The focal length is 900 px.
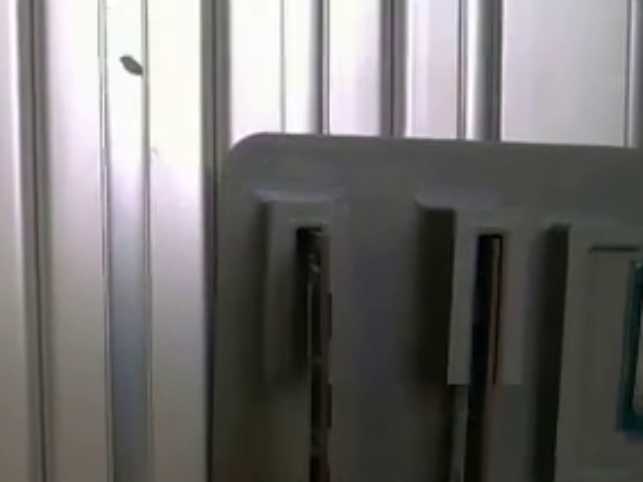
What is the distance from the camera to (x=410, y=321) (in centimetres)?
19.7

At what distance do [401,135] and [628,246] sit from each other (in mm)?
54

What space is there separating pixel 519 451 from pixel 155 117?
10.9cm

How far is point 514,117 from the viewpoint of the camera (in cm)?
20.8

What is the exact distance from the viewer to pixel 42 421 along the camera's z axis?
19.5 centimetres

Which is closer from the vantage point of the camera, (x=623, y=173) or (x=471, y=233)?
(x=471, y=233)

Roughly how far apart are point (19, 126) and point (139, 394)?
2.55 inches

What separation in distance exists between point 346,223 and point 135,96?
5.4 cm

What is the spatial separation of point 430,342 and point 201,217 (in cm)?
5.7

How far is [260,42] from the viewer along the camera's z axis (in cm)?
19.9

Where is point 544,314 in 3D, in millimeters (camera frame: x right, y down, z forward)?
(48, 16, 199)

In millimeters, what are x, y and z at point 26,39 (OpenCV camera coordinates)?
(-64, -43, 192)

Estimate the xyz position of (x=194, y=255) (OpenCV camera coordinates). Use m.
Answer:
(-0.028, 0.003, 0.198)

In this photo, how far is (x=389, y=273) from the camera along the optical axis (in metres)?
0.195

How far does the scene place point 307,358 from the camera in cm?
18.8

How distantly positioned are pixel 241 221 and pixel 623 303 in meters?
0.083

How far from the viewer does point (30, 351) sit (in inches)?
7.63

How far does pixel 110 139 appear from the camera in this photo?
0.640ft

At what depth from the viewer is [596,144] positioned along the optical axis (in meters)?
0.210
